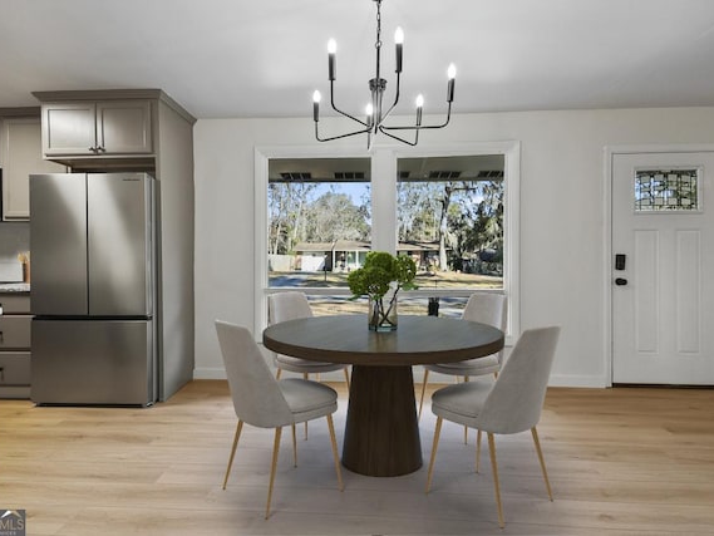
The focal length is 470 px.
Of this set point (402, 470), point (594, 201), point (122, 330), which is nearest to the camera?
point (402, 470)

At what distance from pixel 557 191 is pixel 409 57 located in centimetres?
187

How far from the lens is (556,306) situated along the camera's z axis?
408 cm

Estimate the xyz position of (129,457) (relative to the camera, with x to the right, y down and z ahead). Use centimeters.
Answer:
(-127, 105, 262)

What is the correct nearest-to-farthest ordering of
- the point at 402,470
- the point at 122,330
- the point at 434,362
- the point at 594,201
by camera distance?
the point at 434,362
the point at 402,470
the point at 122,330
the point at 594,201

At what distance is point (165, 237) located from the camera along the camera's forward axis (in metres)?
3.64

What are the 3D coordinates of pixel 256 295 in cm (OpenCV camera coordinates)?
(-90, 25, 421)

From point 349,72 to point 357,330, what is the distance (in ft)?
5.88

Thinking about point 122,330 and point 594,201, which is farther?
point 594,201

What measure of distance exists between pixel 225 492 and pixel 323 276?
7.67ft

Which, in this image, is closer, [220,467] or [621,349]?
[220,467]

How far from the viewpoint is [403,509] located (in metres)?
2.09

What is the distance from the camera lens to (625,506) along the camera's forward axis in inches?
84.6

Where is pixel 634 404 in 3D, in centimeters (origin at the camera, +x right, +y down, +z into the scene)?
(207, 102, 359)

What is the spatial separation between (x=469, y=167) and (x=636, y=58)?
4.88 ft

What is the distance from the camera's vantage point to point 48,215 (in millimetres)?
3393

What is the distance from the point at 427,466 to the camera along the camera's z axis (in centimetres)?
251

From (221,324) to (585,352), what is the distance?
3267mm

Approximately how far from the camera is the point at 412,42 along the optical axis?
9.06ft

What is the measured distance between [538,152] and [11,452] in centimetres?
430

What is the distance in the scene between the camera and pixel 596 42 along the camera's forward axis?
109 inches

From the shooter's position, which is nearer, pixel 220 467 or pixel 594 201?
pixel 220 467

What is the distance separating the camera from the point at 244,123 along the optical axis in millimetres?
4203
